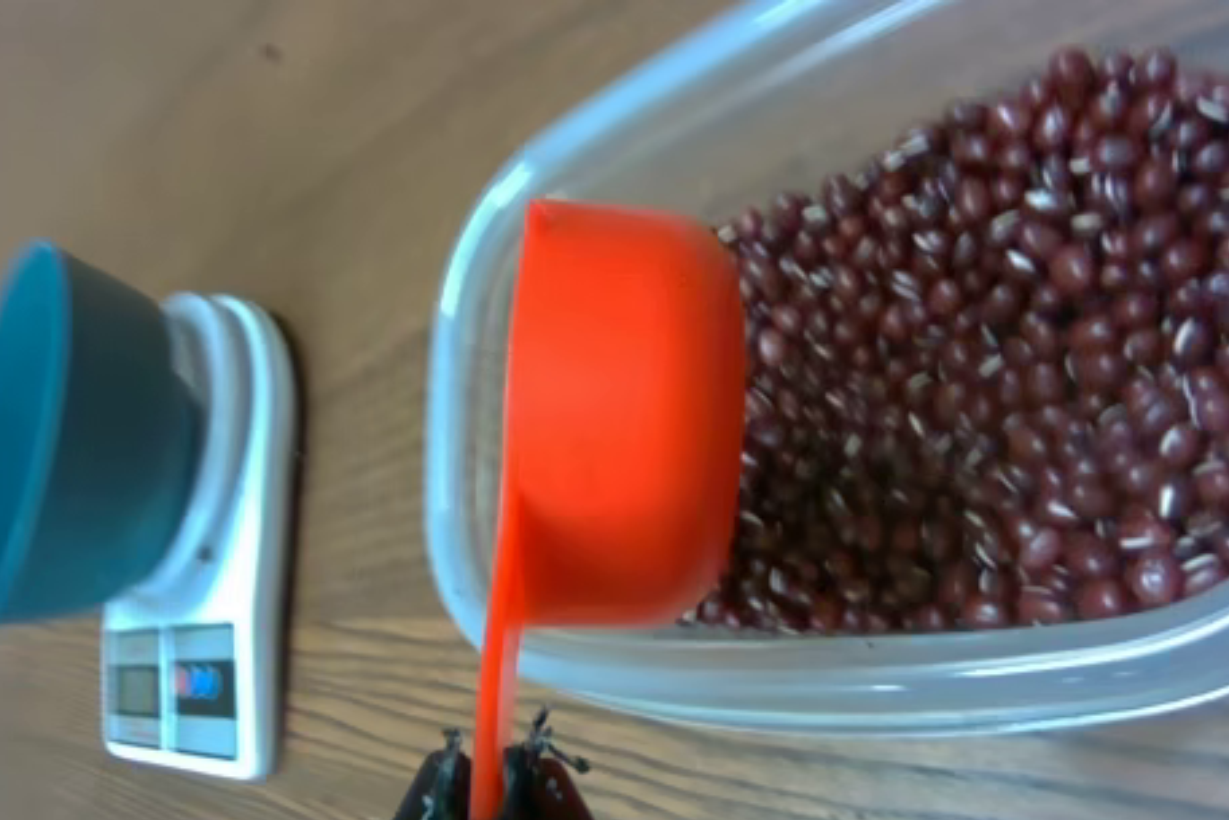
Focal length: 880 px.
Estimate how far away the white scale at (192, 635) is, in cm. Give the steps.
Actual span ≈ 20.8 cm
Opposite edges: (184, 767), (215, 297)
Span in pixels = √((215 - 184)² + (767 - 297)²) = 471 px
Depth = focal length × actual span / span in pixels = 880 × 20.8 / 471 = 38.9 cm
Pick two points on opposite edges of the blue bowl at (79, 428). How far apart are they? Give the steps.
Actual span ≈ 13.8 cm
Opposite edges: (41, 616), (112, 277)
Span in pixels = √((112 - 41)² + (616 - 277)²) = 346 px
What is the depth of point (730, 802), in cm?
20.6
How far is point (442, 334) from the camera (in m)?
0.196
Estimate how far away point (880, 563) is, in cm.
16.1
